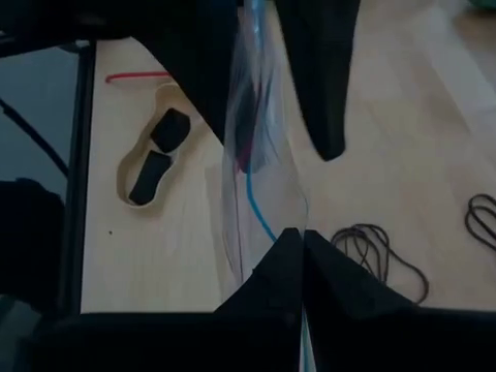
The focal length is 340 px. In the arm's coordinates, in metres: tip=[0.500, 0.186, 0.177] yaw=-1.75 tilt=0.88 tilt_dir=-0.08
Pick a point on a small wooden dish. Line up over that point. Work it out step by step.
Small wooden dish: at (125, 180)
Spot straight below the gripper: (306, 320)
Error right in the picture ~ -0.164 m
Error up in the picture ~ 0.127 m
Picture right, in the arm's axes = (cos(yaw), sin(yaw)) = (cos(-1.75), sin(-1.75)) = (-0.178, -0.984)
Picture up, in the arm's axes = (-sin(yaw), cos(yaw)) = (0.984, -0.178)
Move = error right * picture right + error up * picture up = -0.164 * (-0.178, -0.984) + 0.127 * (0.984, -0.178) = (0.154, 0.139) m
Goal = tip + move = (0.500, 0.186) + (0.154, 0.139) = (0.654, 0.325) m
Length of the move = sqrt(0.154**2 + 0.139**2) = 0.207 m
Lined up already (within 0.02 m)? 0.207 >= 0.02, so no
